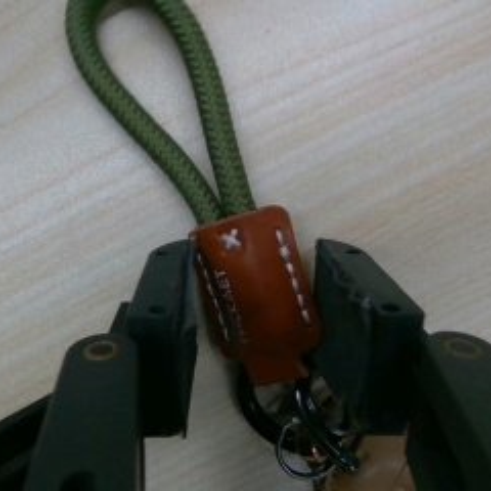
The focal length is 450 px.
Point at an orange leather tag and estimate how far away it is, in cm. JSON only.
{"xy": [258, 305], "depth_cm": 8.5}
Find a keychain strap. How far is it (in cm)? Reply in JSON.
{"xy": [211, 209], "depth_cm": 10.3}
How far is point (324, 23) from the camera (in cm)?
11.0
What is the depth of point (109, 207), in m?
0.110
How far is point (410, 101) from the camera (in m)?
0.110
